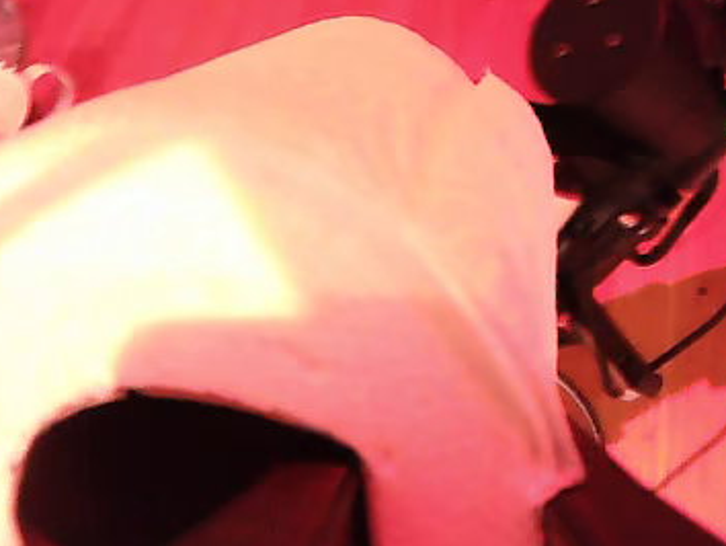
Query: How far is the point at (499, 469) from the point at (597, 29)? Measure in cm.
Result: 29.2 cm.
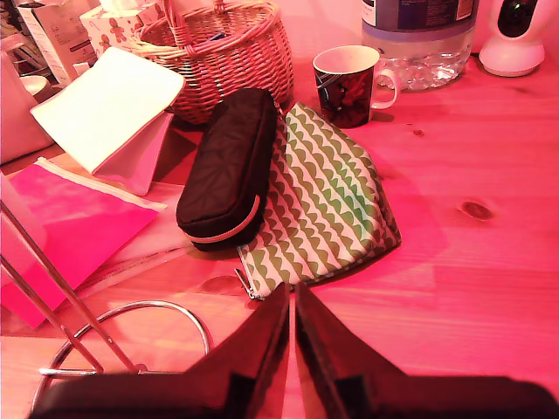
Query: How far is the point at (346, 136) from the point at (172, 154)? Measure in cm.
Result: 24.0 cm.
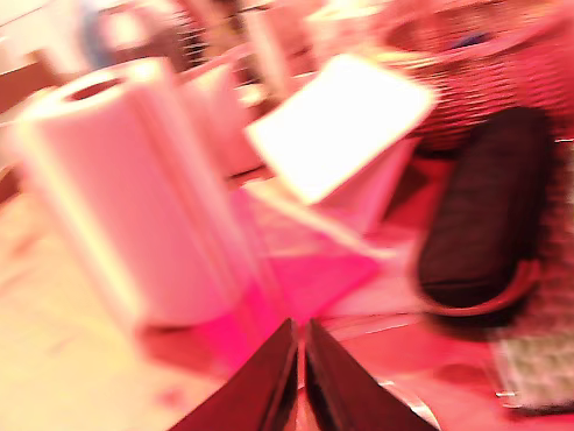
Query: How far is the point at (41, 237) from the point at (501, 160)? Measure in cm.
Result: 58.4 cm.
